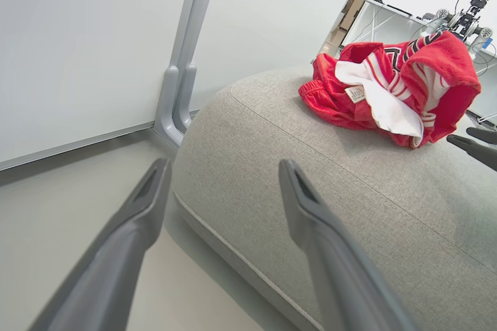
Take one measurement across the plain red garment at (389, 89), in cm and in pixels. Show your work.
Actual size ≈ 13.7 cm
Edges: (384, 45), (396, 143)
Size in the image = sqrt((396 - 384)^2 + (143 - 45)^2) = 99 px
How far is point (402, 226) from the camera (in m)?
0.301
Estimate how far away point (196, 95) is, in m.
0.788
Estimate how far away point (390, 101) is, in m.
0.338
